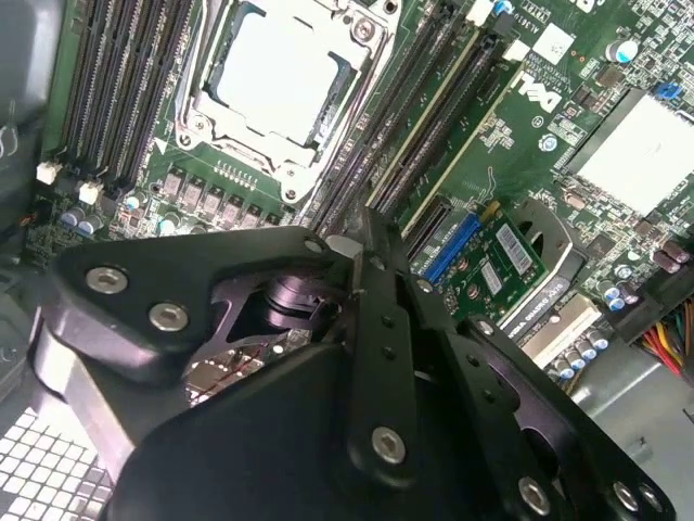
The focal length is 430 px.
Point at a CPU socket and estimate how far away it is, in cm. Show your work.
Pixel: (285, 73)
Opposite edges: (206, 32), (358, 110)
Size in pixels = √((358 - 206)² + (110 - 32)²) = 171 px
Physical size ≈ 7.1 cm
Distance = focal length · physical size / size in pixels = 430 · 7.1 / 171 = 17.9 cm
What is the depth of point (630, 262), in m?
0.228
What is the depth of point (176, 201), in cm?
22.0
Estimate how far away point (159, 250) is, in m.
0.085
